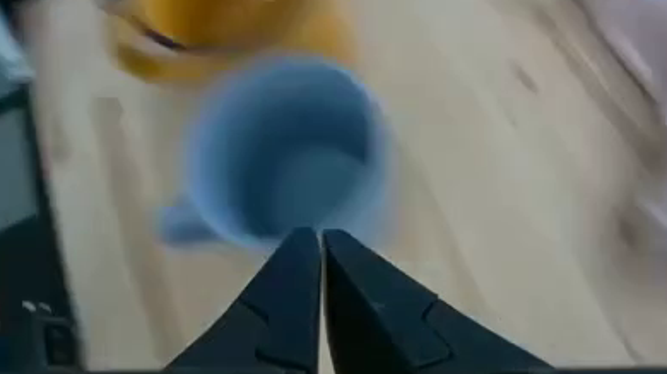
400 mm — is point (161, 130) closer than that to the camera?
no
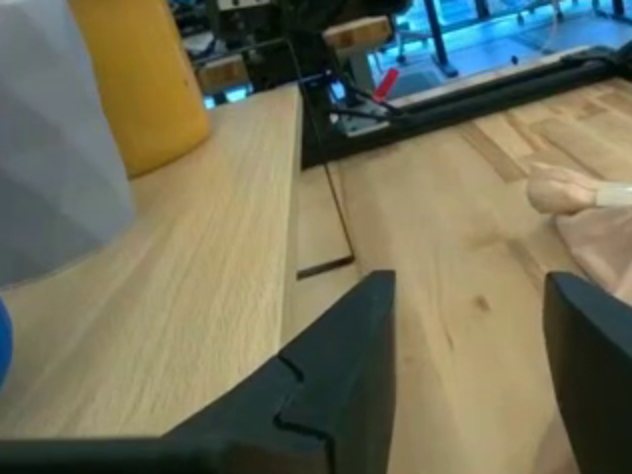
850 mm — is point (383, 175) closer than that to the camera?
yes
